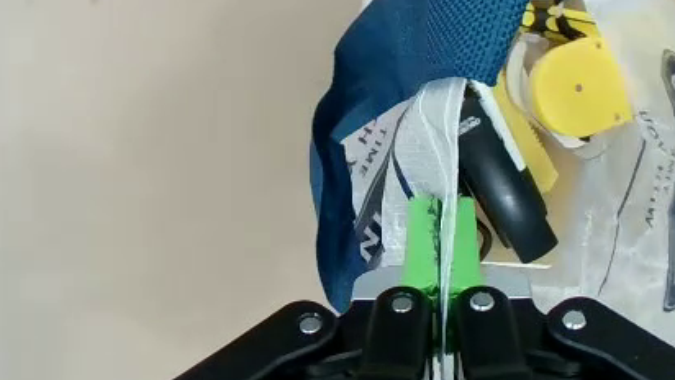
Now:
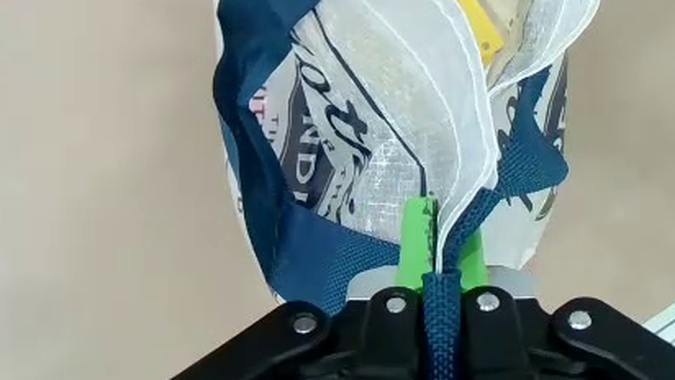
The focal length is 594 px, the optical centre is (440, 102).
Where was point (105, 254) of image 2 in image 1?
[192, 205]
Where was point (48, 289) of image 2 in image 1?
[120, 220]
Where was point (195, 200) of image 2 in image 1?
[299, 180]
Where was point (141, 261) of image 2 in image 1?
[226, 221]
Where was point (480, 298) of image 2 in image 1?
on the gripper
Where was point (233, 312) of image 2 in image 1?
[300, 292]
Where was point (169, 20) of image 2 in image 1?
[326, 1]
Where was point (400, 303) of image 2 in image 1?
on the gripper
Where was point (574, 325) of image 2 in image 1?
on the gripper
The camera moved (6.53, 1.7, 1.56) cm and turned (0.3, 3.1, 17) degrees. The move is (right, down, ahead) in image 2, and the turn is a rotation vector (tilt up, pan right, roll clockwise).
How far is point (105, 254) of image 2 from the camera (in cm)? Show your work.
Match in image 1: (192, 205)
Lens distortion: too large to triangulate
Depth ≈ 34.4 cm
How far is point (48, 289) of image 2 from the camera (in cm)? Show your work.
Match in image 1: (120, 220)
Lens distortion: too large to triangulate
Depth ≈ 33.0 cm
